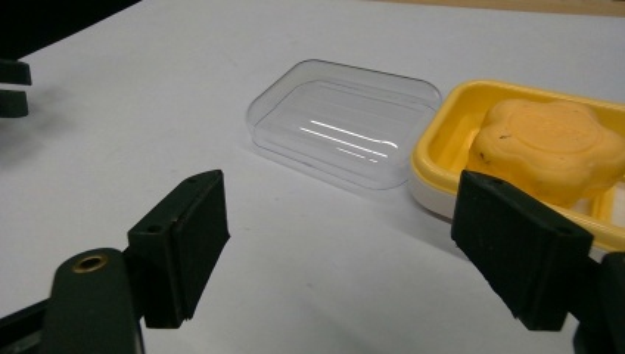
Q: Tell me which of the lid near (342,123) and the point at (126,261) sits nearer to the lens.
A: The point at (126,261).
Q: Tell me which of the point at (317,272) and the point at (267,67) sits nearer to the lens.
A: The point at (317,272).
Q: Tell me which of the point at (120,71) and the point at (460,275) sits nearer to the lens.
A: The point at (460,275).
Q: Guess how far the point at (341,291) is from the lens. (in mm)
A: About 160 mm.
